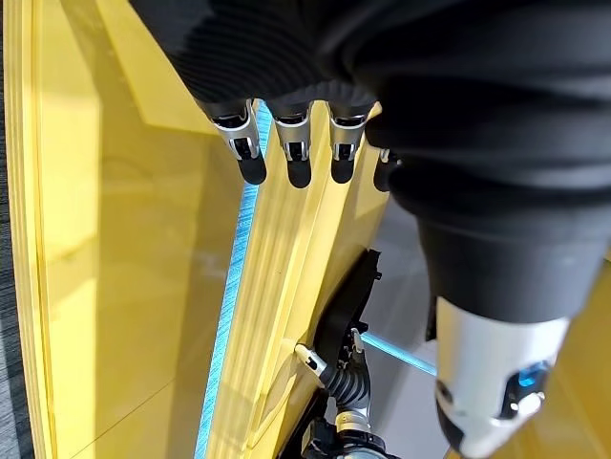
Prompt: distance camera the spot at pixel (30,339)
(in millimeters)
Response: Around 351mm.

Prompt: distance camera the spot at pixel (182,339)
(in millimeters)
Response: Around 617mm.

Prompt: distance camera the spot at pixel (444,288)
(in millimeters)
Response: Around 64mm.

